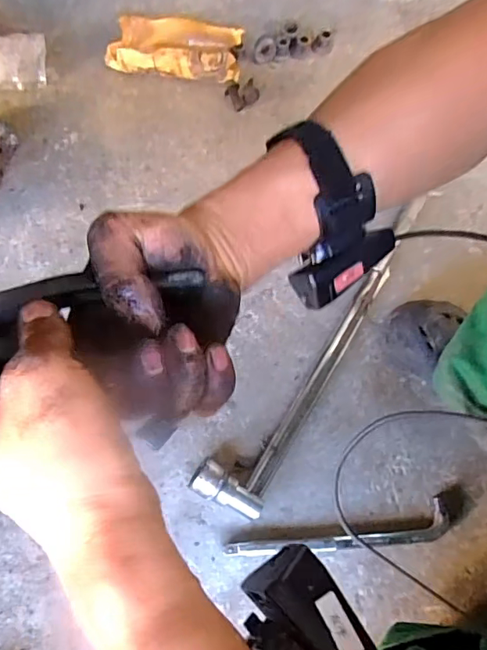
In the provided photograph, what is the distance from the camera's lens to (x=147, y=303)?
0.239 m

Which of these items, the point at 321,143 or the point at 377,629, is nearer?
the point at 321,143

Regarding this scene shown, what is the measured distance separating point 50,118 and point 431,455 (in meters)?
0.664

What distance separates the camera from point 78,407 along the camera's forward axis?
0.163 m

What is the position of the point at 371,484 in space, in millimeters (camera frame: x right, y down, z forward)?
(143, 189, 561)

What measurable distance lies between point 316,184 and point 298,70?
55.5 centimetres

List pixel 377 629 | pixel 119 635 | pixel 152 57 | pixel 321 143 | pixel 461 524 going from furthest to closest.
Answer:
pixel 152 57 > pixel 461 524 > pixel 377 629 > pixel 321 143 > pixel 119 635

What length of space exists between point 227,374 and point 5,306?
4.48 inches

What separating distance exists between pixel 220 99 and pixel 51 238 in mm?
315

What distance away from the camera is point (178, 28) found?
76.1 cm

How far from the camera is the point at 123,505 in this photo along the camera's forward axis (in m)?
0.159

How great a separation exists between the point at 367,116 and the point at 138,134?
0.466 meters

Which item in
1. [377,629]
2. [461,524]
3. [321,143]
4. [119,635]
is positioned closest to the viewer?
[119,635]

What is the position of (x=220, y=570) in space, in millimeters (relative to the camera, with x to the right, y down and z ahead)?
(-25, 273, 495)

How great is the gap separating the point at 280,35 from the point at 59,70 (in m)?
0.316

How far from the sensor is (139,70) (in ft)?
2.377

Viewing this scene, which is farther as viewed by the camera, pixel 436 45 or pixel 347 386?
pixel 347 386

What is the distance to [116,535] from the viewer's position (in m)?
0.152

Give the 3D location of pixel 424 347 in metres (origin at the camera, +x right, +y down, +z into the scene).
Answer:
(0.198, 0.036, 0.595)

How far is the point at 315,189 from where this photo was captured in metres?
0.319

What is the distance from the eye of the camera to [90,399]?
16.9cm

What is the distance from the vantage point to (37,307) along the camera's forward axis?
214 millimetres

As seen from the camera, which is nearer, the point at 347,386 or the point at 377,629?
the point at 377,629
